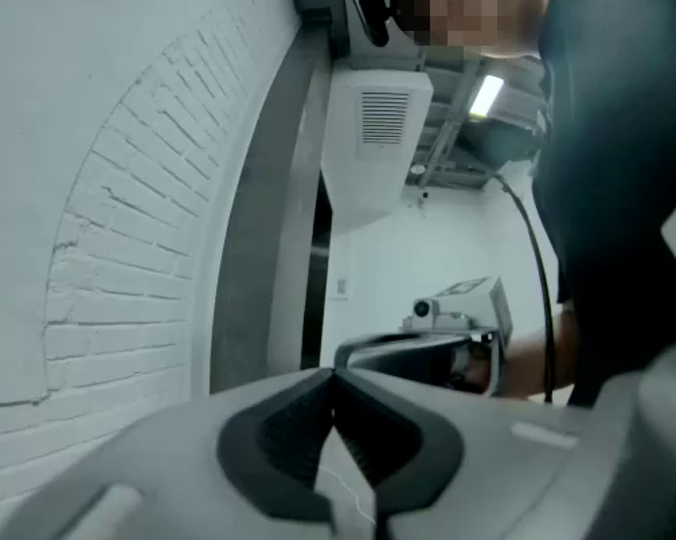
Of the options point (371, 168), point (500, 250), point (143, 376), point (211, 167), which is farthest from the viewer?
point (500, 250)

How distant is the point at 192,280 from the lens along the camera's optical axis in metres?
0.50

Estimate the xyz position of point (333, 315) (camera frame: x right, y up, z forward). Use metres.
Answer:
(-0.057, -0.703, 3.111)

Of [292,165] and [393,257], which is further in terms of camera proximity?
[393,257]

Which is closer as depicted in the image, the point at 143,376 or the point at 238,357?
the point at 143,376

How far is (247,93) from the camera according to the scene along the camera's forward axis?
59.6 cm

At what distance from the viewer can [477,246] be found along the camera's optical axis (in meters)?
3.29

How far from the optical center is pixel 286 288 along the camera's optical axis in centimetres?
67.7

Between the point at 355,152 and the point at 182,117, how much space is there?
1.77m

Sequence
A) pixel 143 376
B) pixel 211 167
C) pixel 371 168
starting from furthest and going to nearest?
1. pixel 371 168
2. pixel 211 167
3. pixel 143 376

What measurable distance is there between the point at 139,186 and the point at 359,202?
284.3cm

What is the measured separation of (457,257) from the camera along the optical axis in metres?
3.27

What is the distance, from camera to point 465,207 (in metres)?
3.45

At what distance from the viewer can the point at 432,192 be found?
352.6 cm

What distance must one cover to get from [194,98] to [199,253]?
1.473 ft

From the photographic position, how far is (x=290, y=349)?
0.76 metres

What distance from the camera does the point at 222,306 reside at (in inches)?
22.29

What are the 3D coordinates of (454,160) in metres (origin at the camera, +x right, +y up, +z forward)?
(1.834, 1.683, 2.731)

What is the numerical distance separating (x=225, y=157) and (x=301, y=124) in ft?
1.05

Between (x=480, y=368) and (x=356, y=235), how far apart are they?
3.30 m

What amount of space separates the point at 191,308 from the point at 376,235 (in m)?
3.14

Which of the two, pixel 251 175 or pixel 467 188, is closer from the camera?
pixel 251 175

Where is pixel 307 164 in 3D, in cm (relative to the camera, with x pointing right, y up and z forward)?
(-12.5, 44.9, 79.5)
